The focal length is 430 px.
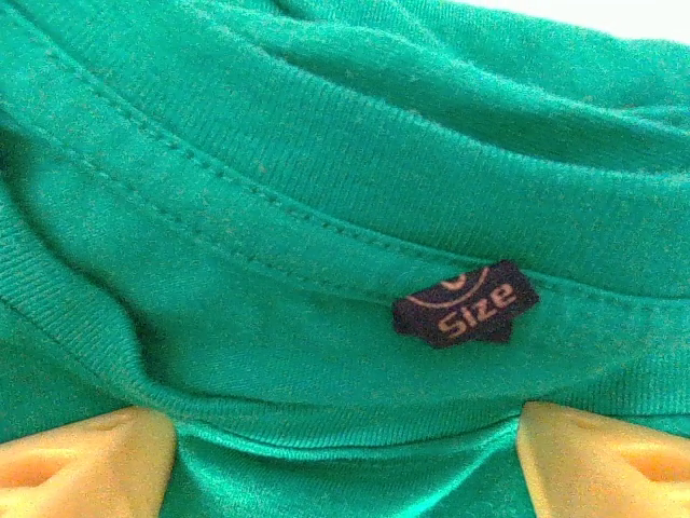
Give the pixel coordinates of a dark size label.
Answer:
(466, 302)

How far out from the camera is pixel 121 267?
0.08 metres

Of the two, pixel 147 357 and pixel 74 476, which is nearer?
pixel 74 476

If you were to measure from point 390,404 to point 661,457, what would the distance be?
0.154 ft

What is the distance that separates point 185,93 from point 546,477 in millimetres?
99

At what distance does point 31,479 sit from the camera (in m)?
0.07

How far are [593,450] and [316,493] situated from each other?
0.178 ft

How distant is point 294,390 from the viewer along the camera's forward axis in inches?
3.28

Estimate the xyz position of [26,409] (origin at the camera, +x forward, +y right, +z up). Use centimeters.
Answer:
(8.2, -6.2, -2.8)

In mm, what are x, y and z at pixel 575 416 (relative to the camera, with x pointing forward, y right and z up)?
(81, 44, -29)

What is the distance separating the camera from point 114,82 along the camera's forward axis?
7.5cm

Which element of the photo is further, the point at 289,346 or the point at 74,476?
the point at 289,346

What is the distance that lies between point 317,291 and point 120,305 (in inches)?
1.53

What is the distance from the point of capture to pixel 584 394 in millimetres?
89

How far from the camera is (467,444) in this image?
3.51 inches

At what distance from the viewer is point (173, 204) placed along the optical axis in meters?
0.07

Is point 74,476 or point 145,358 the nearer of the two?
point 74,476

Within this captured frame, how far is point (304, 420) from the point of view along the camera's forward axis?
0.285 feet
